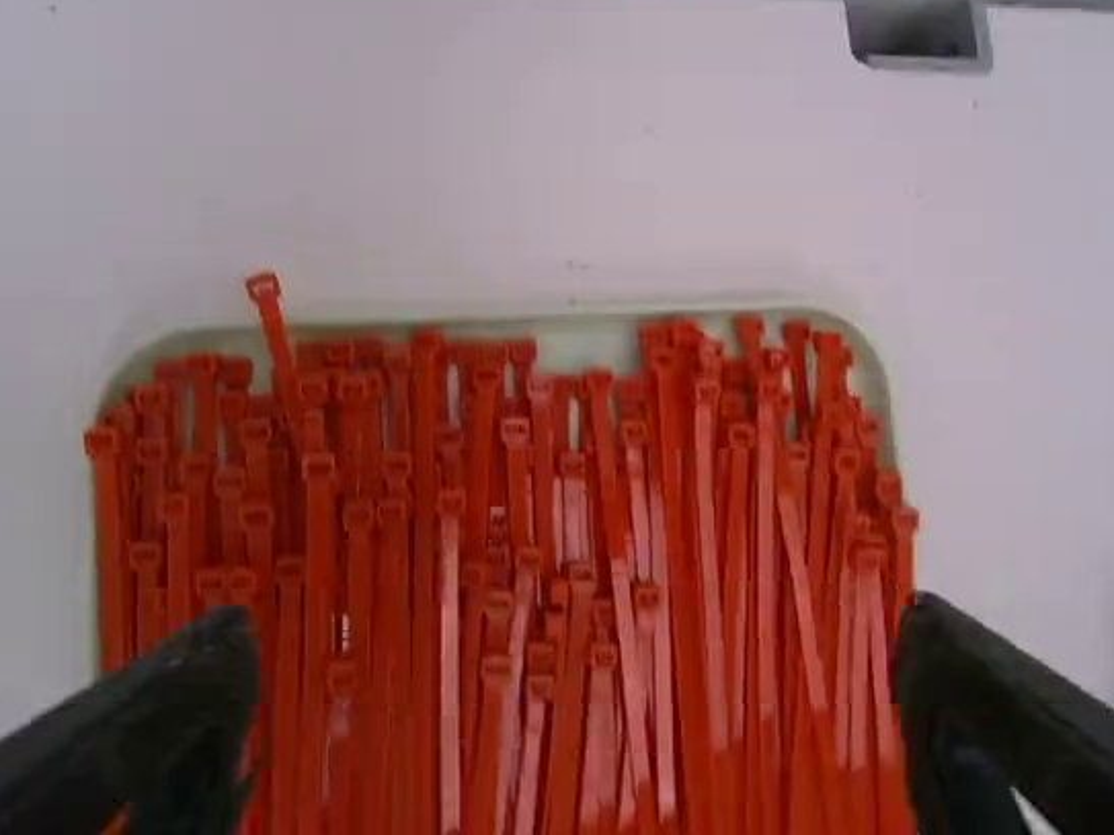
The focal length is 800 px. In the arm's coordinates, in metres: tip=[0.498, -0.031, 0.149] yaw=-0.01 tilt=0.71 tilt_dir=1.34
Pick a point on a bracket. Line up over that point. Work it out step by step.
Bracket: pixel (920, 29)
Where the gripper would land: (483, 577)
Error right in the image ≈ 0.190 m
Error up in the image ≈ 0.232 m
Image right, in the arm's axes = (cos(yaw), sin(yaw)) = (cos(-0.01), sin(-0.01)) = (1.000, -0.010)
Image up, in the arm's axes = (-sin(yaw), cos(yaw)) = (0.010, 1.000)
Move = error right × image right + error up × image up = 0.190 × (1.000, -0.010) + 0.232 × (0.010, 1.000) = (0.192, 0.230) m
Target = tip + move = (0.498, -0.031) + (0.192, 0.230) = (0.690, 0.199) m
Length of the move = √(0.192² + 0.230²) = 0.300 m
Lined up before moving (within 0.02 m)? 0.300 ≥ 0.02, so no
